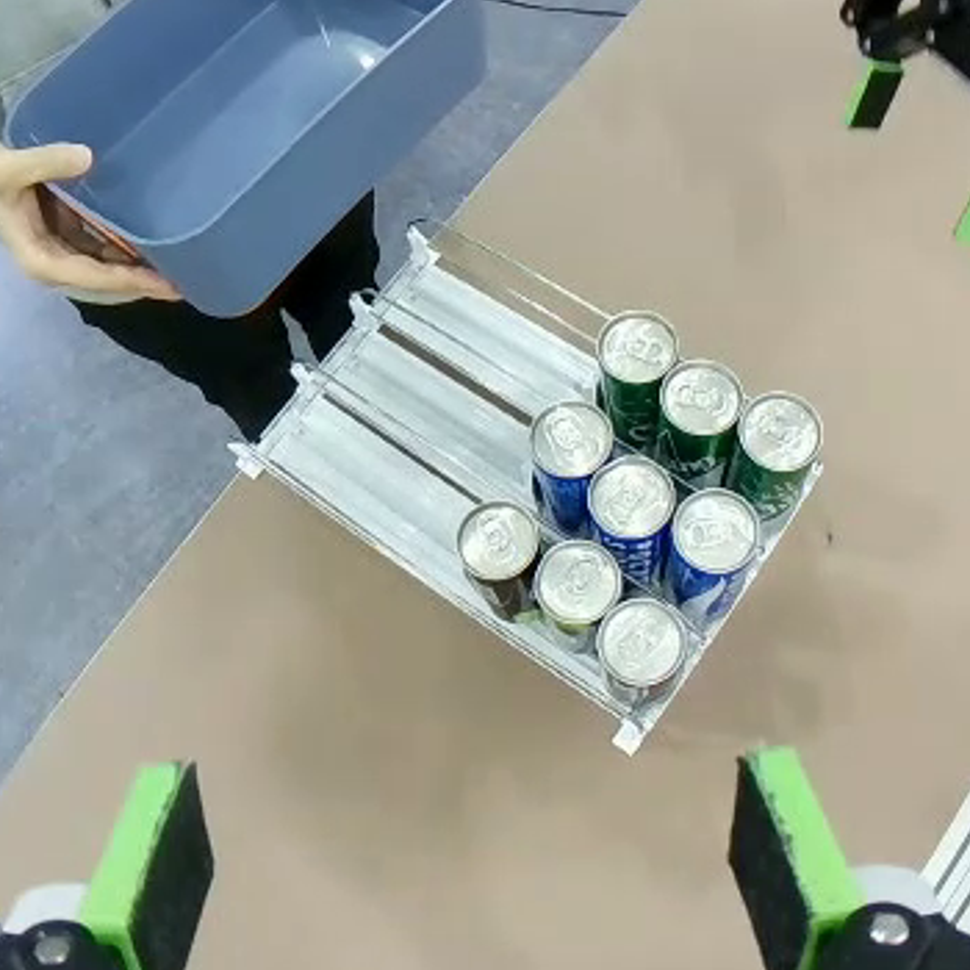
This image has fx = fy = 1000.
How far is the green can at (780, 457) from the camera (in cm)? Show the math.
True span: about 4.8 cm
Edges: (740, 439), (810, 472)
Span in pixels = sqrt((810 - 740)^2 + (472 - 439)^2) = 77 px
Distance from the camera = focal length * true span / span in pixels = 1000 * 4.8 / 77 = 62.3 cm
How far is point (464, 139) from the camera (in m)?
2.019
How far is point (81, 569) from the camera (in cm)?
177.4
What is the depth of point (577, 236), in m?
0.818
